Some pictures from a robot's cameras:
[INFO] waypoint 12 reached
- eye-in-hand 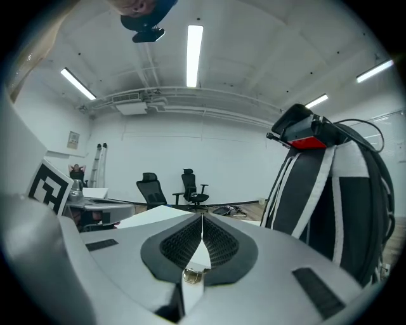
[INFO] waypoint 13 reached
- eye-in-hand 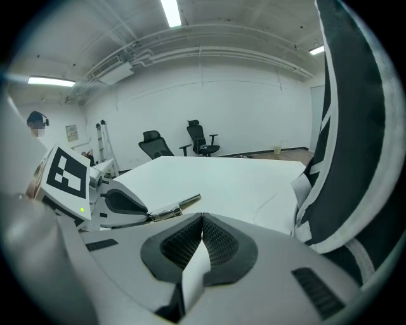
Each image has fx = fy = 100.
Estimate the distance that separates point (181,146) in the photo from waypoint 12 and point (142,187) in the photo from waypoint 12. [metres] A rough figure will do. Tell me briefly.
About 1.7 m.
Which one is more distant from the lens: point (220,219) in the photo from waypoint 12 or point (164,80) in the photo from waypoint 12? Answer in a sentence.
My answer is point (164,80) in the photo from waypoint 12.
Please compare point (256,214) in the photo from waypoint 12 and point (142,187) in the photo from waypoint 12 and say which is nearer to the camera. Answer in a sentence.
Point (142,187) in the photo from waypoint 12 is closer to the camera.
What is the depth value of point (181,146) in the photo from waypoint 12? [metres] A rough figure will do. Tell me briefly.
Somewhere near 2.8 m.
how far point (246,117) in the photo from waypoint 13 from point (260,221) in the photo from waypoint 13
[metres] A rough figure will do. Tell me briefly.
Roughly 2.9 m.
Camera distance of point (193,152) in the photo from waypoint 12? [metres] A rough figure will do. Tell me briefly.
Somewhere near 2.8 m.
